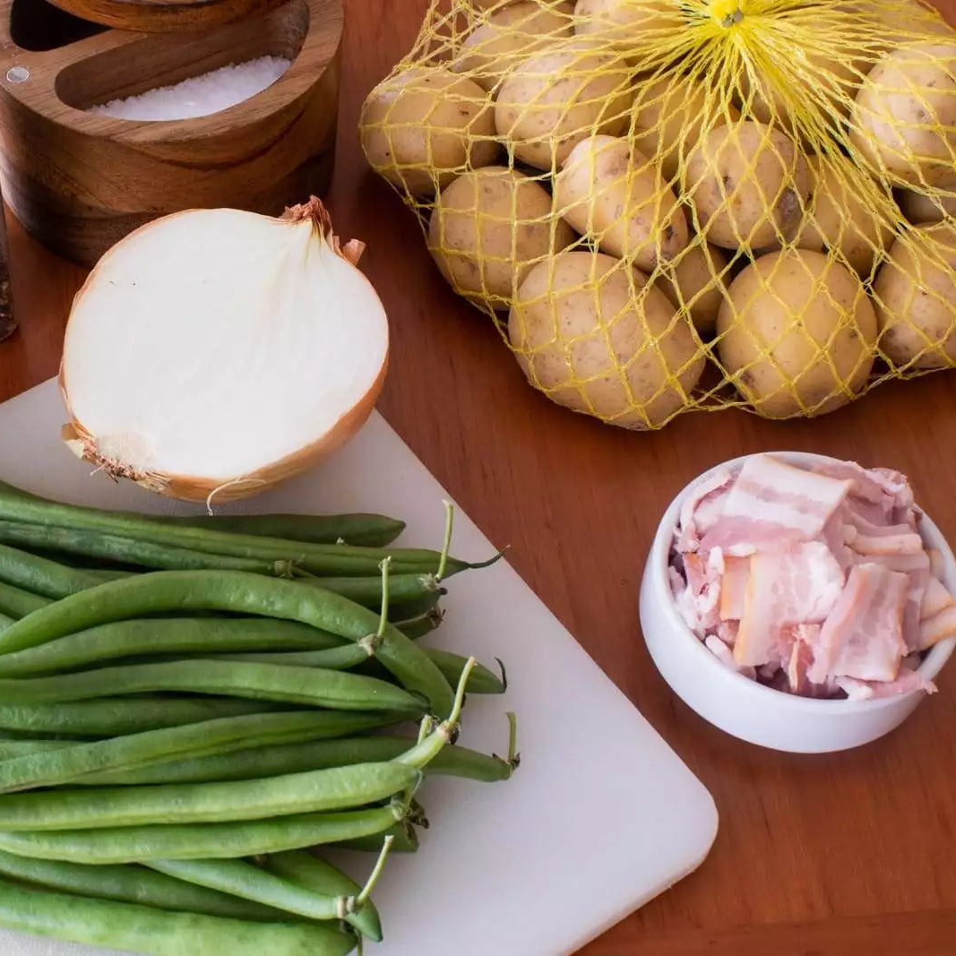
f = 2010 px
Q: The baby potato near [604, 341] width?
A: ~0.054 m.
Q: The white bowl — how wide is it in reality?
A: ~0.071 m.
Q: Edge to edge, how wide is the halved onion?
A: ~0.087 m.
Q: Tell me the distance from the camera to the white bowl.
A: ~0.480 m.
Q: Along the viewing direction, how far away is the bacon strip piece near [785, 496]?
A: ~0.488 m.
